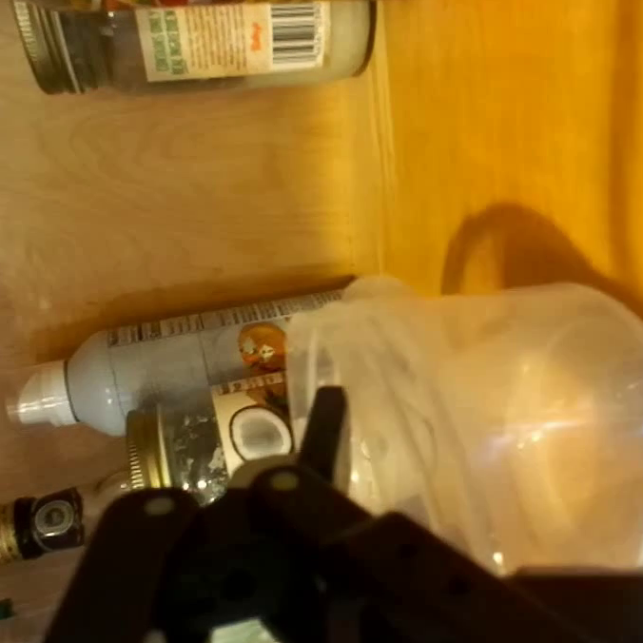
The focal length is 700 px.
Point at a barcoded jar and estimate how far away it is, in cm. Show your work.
Location: (206, 46)
Edge pixels: (22, 45), (371, 48)
Span in pixels = sqrt((371 - 22)^2 + (48 - 45)^2) = 349 px
Real span ≈ 13.9 cm
Distance from the camera = focal length * real span / span in pixels = 700 * 13.9 / 349 = 27.9 cm
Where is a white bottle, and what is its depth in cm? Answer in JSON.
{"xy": [160, 360], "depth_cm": 34.9}
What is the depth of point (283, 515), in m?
0.106
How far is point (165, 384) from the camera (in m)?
0.344
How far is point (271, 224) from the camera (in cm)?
40.1
